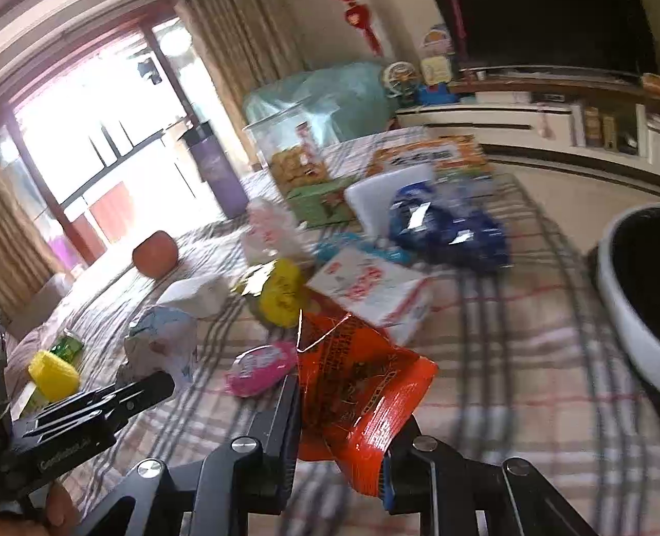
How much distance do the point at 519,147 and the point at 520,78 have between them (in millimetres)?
394

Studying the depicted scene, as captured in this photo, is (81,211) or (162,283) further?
(81,211)

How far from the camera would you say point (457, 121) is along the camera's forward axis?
1603mm

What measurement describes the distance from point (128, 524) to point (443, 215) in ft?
0.736

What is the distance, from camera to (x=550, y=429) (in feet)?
0.369

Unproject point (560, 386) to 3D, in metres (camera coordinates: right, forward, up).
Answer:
(0.123, 0.127, -0.059)

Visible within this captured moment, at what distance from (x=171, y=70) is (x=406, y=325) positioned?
9.058 ft

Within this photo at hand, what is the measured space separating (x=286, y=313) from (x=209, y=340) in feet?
0.329

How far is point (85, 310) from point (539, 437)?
0.855m

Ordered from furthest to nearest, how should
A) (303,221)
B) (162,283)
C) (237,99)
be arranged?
(237,99) > (162,283) > (303,221)

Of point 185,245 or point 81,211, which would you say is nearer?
point 185,245

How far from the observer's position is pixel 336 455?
0.299 ft

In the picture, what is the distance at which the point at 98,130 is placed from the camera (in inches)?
101.04

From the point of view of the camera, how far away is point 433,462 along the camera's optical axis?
0.065m

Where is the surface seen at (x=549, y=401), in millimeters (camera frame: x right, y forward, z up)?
(115, 125, -65)

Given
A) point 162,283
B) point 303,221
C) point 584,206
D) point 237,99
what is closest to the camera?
point 303,221

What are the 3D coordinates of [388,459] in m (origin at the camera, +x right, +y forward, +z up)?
(0.016, 0.071, -0.050)

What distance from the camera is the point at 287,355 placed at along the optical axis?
220mm

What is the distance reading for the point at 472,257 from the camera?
0.628 ft

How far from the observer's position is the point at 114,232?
290.8 cm

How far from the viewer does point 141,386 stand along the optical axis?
163 mm

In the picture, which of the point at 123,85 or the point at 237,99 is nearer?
the point at 237,99

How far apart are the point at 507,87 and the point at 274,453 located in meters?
1.812
